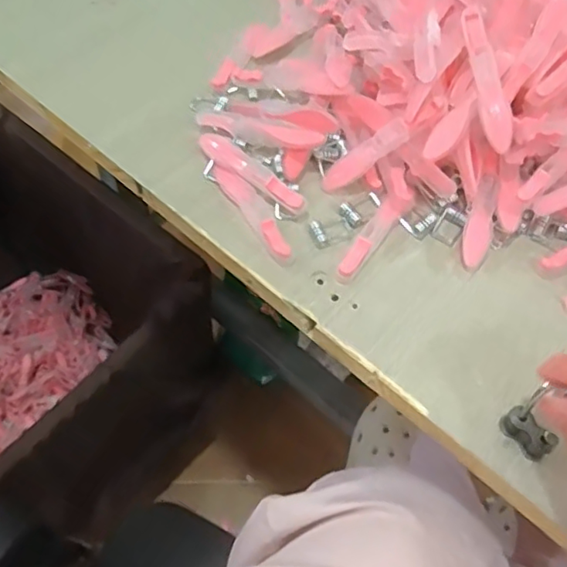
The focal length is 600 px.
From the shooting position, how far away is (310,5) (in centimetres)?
42.3

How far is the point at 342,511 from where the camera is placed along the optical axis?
0.335 m

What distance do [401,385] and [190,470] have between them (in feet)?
2.527

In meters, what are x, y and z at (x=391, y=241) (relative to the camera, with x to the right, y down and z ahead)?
(0.059, -0.023, 0.327)

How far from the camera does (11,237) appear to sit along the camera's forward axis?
1014 mm

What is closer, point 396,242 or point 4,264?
point 396,242

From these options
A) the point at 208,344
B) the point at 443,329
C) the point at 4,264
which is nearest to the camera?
the point at 443,329

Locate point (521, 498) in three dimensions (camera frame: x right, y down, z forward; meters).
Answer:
(0.105, 0.095, 0.262)

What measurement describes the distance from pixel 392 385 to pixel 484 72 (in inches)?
6.68

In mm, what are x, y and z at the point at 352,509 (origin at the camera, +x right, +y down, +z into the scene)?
(39, 126, 333)

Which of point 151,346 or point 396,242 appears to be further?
point 151,346

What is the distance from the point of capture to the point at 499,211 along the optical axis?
321 millimetres

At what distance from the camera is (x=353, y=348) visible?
0.962ft

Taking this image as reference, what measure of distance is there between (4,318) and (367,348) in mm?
886

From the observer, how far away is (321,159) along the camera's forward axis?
1.153 feet

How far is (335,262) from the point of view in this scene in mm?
317

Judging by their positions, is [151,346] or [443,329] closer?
[443,329]

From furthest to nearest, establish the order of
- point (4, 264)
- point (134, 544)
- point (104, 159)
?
point (4, 264)
point (134, 544)
point (104, 159)

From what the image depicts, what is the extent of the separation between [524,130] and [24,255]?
944 mm

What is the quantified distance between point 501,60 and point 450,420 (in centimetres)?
19.4

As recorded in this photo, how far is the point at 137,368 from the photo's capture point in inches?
26.40

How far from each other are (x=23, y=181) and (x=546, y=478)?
0.912 meters

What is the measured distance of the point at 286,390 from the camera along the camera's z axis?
3.411 feet
